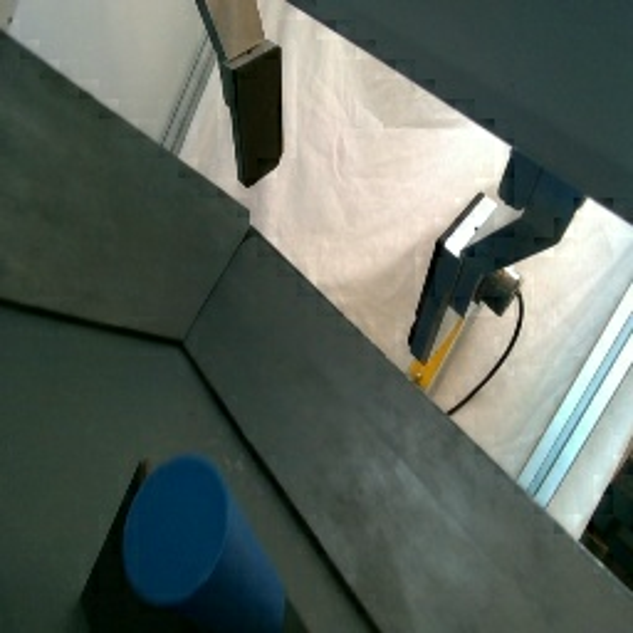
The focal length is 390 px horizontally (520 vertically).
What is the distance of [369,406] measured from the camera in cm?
48.3

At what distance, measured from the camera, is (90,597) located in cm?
21.9

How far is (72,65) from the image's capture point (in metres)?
0.78

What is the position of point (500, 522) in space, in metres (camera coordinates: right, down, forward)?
(0.203, 0.162, 0.407)

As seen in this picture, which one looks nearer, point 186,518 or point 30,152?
point 186,518

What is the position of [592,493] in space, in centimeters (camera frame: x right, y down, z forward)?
(34.4, 15.9, 46.6)

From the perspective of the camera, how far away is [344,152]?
0.73 m

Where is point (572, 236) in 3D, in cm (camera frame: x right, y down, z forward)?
(36.5, -8.7, 53.2)

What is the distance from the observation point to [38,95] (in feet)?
1.34

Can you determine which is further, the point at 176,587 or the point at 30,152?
the point at 30,152

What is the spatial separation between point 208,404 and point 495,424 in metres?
0.39

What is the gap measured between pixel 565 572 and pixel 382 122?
578 millimetres

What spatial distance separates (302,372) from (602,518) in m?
4.19

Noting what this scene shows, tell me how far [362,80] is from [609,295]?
0.50 m

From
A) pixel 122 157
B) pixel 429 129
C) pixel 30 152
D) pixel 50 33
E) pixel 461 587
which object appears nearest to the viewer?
pixel 461 587

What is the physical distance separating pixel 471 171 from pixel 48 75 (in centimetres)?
57.2

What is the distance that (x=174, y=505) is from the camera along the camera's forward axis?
0.15 metres

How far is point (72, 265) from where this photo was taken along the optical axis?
0.42m

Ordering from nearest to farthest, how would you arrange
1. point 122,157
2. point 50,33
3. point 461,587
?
point 461,587
point 122,157
point 50,33

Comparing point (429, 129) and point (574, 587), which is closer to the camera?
point (574, 587)

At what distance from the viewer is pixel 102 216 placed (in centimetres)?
45.5

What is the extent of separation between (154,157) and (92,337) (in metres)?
0.21

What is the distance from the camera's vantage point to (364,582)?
0.37 m
